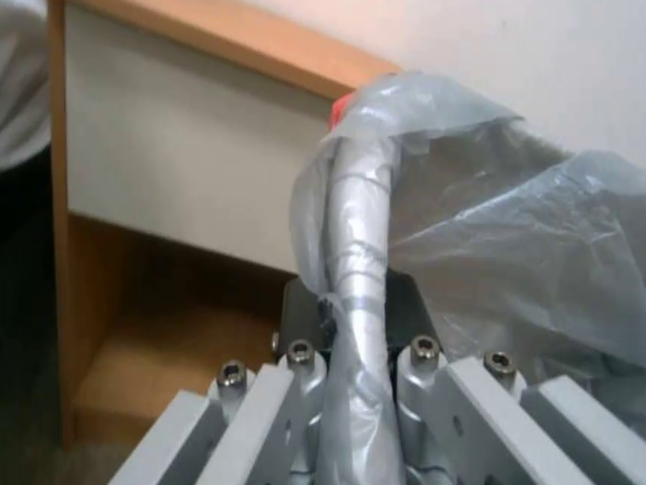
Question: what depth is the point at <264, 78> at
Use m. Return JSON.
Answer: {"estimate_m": 0.33}

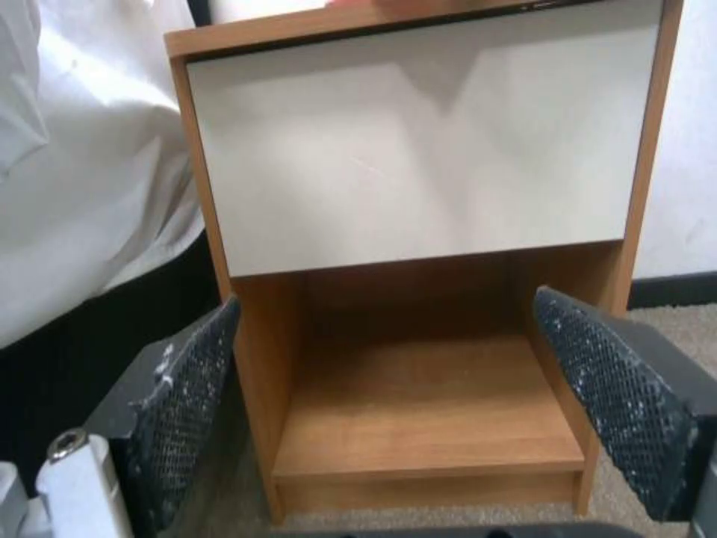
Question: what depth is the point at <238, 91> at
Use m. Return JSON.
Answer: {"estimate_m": 0.30}

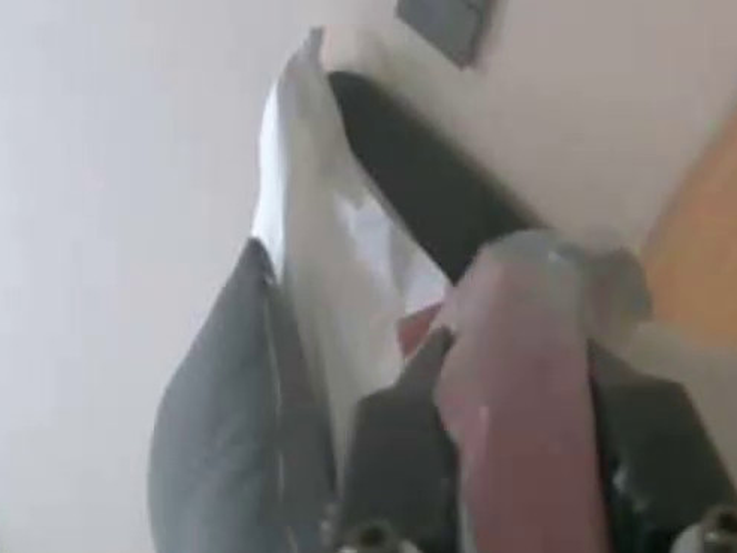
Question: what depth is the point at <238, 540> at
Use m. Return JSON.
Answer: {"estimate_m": 0.70}

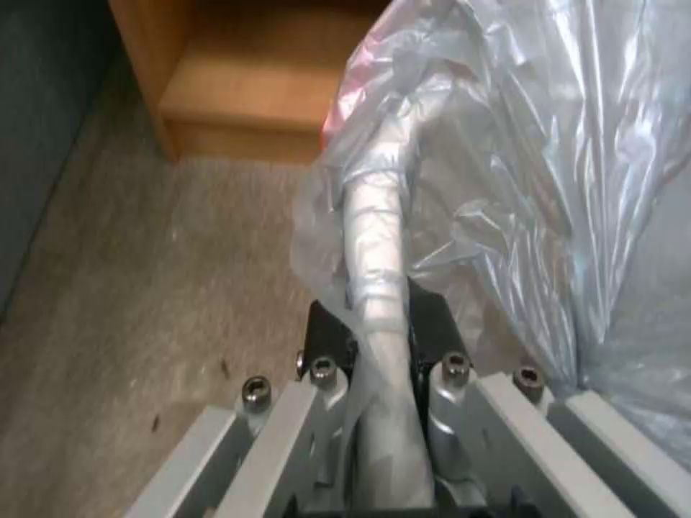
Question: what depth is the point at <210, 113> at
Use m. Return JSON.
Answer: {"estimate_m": 0.43}

